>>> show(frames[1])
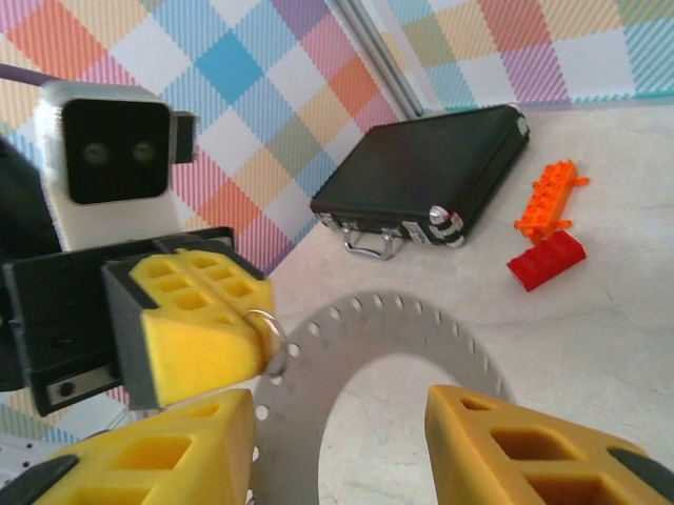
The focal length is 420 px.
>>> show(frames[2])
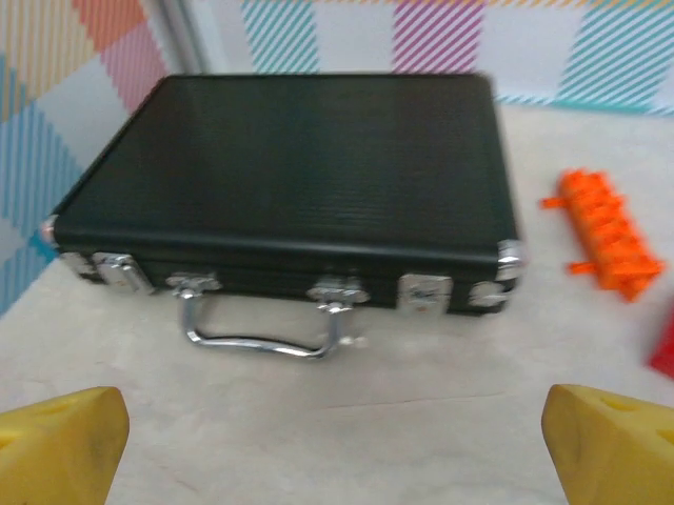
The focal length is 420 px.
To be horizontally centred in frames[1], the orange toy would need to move left.
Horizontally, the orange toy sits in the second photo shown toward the right.
